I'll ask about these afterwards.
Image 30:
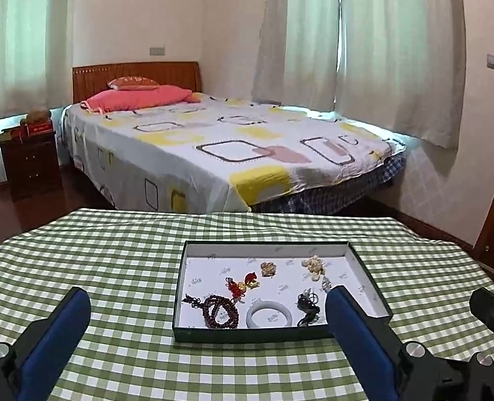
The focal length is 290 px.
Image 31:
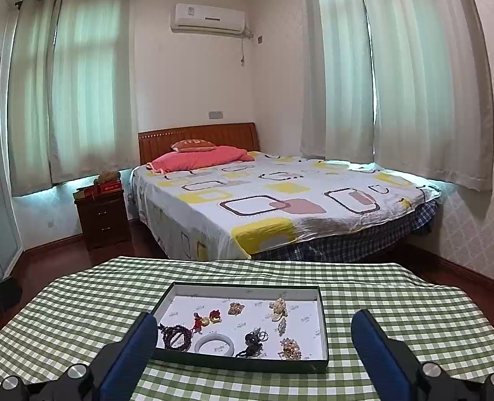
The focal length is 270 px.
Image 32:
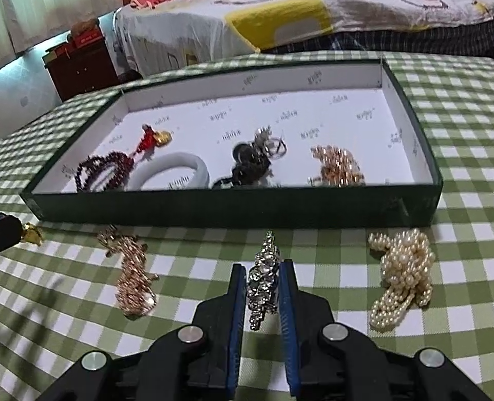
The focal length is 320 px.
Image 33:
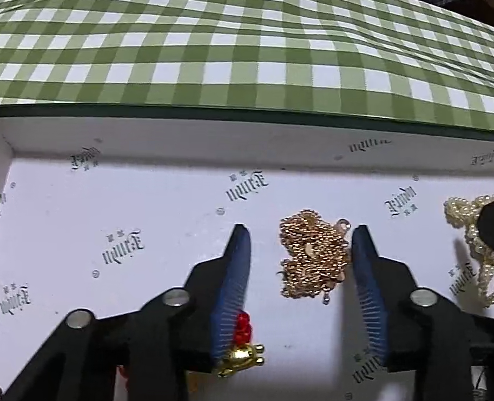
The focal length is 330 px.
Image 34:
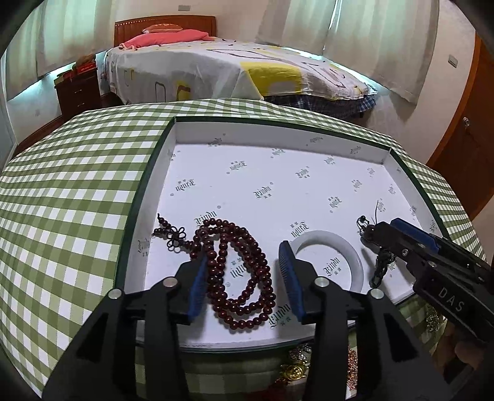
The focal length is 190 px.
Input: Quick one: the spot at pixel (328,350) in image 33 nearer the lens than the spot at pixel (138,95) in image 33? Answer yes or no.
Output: yes
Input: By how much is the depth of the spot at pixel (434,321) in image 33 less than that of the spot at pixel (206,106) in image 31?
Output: 112.7 inches
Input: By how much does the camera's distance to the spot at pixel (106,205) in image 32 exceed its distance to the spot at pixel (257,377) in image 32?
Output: 3.3 inches
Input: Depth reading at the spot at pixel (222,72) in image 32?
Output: 13.6 inches
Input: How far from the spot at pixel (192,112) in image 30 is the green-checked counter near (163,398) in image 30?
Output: 69.9 inches
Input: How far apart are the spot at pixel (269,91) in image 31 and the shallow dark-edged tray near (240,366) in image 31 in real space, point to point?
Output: 116.2 inches
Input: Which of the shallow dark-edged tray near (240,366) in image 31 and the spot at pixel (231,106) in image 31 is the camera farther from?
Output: the spot at pixel (231,106) in image 31
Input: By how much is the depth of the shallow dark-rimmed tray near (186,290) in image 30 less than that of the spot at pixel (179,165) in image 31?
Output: 72.4 inches
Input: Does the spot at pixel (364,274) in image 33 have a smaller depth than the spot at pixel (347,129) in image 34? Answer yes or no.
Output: yes
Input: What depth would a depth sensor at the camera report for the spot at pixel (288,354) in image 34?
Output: 3.5 inches
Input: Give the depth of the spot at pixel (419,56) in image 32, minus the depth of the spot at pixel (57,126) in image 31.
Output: -60.8 inches
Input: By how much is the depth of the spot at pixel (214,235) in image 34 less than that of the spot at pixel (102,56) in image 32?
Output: 68.0 inches
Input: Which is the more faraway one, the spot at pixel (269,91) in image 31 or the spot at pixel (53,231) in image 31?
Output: the spot at pixel (269,91) in image 31
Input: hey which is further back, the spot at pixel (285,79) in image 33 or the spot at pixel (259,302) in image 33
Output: the spot at pixel (285,79) in image 33
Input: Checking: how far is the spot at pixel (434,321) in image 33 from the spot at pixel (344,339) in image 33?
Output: 2.4 inches
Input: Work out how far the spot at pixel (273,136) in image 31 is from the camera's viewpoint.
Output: 117.8 inches
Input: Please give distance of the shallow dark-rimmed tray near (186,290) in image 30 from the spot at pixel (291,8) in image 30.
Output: 85.1 inches
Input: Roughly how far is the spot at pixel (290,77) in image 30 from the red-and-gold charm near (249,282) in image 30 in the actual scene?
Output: 76.4 inches
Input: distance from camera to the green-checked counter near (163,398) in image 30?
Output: 10.7 inches
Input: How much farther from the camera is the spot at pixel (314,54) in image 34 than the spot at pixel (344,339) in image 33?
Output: 45.2 inches
